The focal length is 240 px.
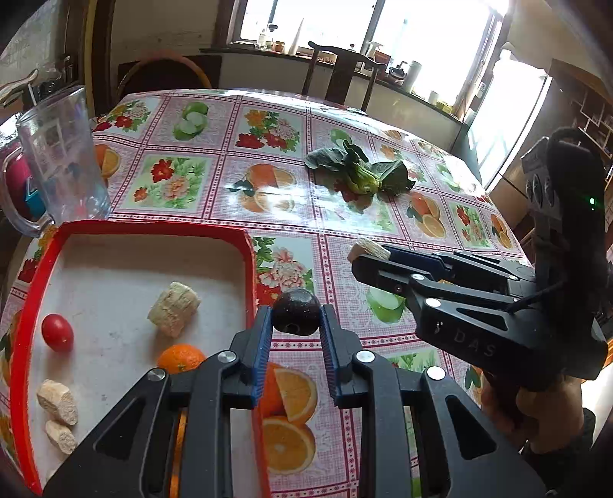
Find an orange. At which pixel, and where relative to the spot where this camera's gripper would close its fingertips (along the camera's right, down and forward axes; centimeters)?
(180, 358), offset (-6.8, 3.0, -1.1)

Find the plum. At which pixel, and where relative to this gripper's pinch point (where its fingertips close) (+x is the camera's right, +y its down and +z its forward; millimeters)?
[295,312], offset (1, -4, -15)

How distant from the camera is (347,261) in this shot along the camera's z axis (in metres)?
0.238

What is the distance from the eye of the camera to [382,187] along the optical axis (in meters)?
0.324

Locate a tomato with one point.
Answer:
[57, 332]

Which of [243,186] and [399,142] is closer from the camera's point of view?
[243,186]

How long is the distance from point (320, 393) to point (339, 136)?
377 millimetres

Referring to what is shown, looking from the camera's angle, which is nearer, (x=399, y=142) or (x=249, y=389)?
(x=249, y=389)

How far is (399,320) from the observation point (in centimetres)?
20.7

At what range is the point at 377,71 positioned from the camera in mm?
1056

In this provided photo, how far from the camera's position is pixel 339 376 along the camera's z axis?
72 millimetres

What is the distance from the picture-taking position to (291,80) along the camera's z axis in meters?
1.154

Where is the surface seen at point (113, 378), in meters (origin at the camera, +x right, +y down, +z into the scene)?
(-0.133, 0.094, 0.116)

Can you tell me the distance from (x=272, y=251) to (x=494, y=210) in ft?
1.735

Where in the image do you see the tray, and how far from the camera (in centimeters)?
(251, 264), 17.8 centimeters

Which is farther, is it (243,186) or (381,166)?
(381,166)

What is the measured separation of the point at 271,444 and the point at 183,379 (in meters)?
0.104

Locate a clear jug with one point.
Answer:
(57, 161)

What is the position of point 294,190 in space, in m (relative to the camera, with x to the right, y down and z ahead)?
(0.000, -0.076, 0.288)

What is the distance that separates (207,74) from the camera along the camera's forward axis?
110.8 cm

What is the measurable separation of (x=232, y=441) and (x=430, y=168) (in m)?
0.525

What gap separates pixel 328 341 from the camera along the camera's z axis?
0.300 ft
